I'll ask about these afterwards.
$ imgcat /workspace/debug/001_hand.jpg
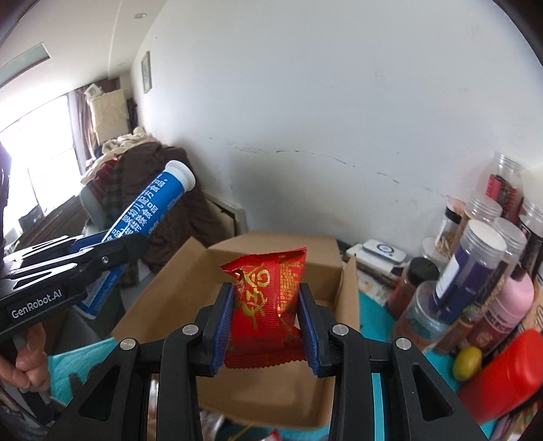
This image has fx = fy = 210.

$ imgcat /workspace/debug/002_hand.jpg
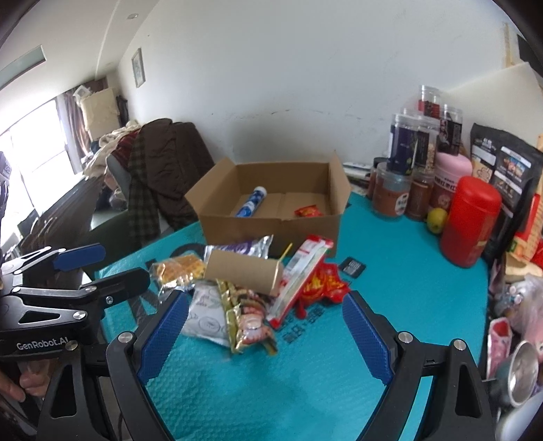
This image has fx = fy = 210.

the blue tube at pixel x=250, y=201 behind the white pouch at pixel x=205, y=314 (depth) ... 0.23m
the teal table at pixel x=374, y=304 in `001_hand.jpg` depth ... 0.34m
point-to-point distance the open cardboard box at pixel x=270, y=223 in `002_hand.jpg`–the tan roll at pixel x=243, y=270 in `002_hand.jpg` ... 0.09m
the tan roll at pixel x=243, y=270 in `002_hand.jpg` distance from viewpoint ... 0.26m
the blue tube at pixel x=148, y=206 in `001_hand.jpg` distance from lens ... 0.14m
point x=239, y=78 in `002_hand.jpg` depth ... 0.77m
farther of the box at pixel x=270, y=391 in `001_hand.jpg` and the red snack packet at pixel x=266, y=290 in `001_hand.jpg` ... the box
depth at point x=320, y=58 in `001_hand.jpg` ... 0.38m
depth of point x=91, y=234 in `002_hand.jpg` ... 0.76m
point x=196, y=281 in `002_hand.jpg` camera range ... 0.29m
